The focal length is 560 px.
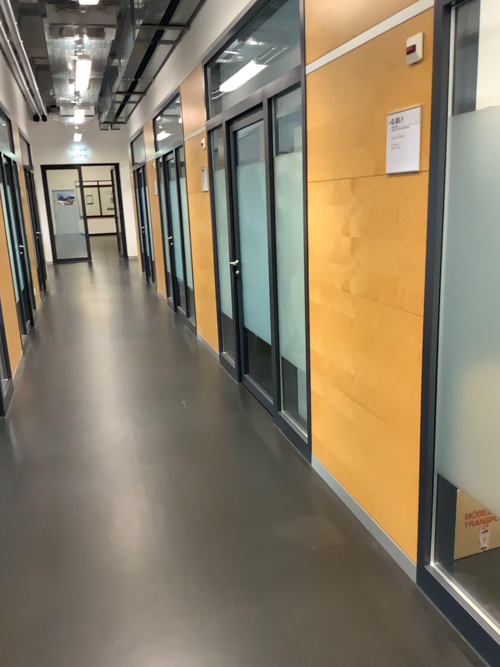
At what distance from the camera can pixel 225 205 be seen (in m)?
4.80

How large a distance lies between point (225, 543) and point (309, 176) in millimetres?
1726

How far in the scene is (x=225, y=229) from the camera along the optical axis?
483 centimetres

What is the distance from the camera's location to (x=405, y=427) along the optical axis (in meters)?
2.17

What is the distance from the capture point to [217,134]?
15.6ft

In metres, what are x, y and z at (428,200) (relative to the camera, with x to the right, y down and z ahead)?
(0.60, -0.45, 1.88)

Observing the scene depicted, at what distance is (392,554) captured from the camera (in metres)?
2.38

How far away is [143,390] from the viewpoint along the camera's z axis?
178 inches

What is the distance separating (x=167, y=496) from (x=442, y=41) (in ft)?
7.75

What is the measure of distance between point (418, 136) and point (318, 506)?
1790mm

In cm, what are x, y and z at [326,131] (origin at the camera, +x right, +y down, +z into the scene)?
(34, -91, 251)

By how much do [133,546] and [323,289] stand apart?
1.50m

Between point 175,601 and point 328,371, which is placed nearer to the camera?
point 175,601

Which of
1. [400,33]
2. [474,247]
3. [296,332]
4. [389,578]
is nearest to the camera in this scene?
[474,247]

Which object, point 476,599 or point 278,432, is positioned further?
point 278,432

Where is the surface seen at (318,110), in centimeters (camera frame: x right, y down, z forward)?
(31, -101, 253)

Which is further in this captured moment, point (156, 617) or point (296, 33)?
point (296, 33)

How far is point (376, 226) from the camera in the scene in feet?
7.39

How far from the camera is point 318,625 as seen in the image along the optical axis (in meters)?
2.03

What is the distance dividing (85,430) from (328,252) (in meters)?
2.12

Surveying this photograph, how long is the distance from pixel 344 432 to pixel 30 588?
1535 millimetres

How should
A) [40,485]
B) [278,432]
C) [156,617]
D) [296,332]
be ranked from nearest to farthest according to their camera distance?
[156,617] < [40,485] < [296,332] < [278,432]

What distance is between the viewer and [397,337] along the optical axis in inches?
85.6
